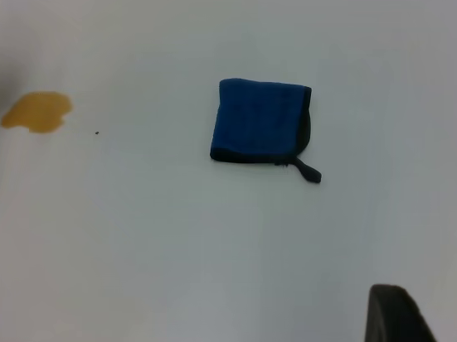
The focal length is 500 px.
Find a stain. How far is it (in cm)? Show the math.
Location: (39, 111)
Endpoints: (8, 112), (68, 112)
Apparent size = 68 − 8 = 60 px
True size ≈ 6.9 cm
Depth = focal length × true size / apparent size = 500 × 6.9 / 60 = 57.5 cm
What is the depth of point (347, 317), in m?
0.47
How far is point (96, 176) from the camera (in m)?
0.55
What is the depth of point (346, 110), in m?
0.60
